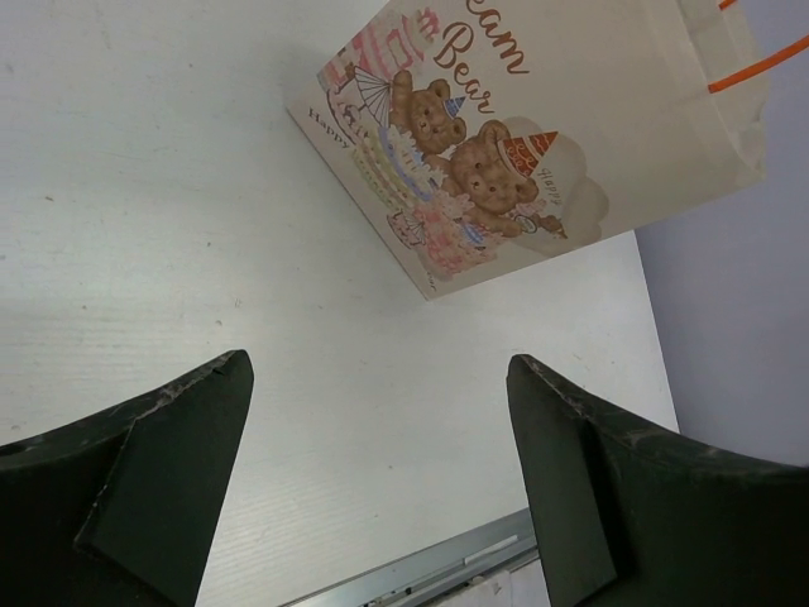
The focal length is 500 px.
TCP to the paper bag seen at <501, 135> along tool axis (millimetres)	196
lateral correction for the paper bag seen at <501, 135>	right
